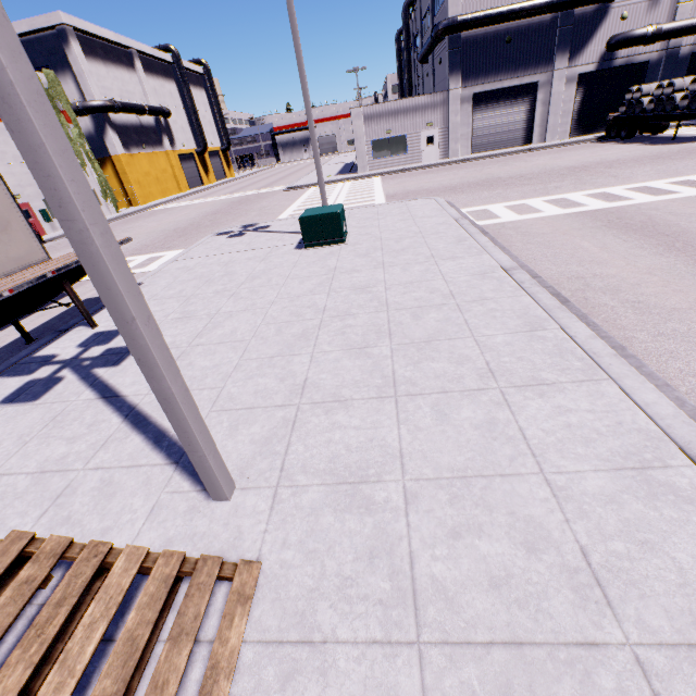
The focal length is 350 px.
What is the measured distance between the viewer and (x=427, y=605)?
2.42m

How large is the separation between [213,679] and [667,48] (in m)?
42.2

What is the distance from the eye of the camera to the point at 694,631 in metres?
2.10

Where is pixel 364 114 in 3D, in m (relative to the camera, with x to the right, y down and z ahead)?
(1.42, -19.69, 29.38)

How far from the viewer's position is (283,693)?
214cm

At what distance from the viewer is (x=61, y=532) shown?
3.41 m

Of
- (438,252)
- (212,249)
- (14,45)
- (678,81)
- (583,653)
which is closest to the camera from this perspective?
(14,45)

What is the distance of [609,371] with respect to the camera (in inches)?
163

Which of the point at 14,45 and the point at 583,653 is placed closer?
the point at 14,45

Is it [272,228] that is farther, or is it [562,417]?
[272,228]

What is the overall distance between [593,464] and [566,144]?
33467mm

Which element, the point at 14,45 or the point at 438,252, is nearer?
the point at 14,45

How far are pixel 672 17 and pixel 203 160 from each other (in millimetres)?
53905

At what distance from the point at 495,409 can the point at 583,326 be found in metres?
2.28

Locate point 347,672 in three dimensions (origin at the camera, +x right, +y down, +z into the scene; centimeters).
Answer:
(0, 203, 218)

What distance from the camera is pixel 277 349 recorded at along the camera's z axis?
5.86m

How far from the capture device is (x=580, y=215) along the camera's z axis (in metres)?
10.8

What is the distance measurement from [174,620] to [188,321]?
618cm

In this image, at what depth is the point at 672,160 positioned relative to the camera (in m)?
16.0

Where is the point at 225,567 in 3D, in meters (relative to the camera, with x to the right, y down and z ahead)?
(-0.96, 1.72, 2.72)

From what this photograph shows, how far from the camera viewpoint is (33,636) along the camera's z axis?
7.24ft

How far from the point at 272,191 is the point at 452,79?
56.7 feet

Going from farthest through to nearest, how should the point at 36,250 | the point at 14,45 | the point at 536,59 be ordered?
1. the point at 536,59
2. the point at 36,250
3. the point at 14,45
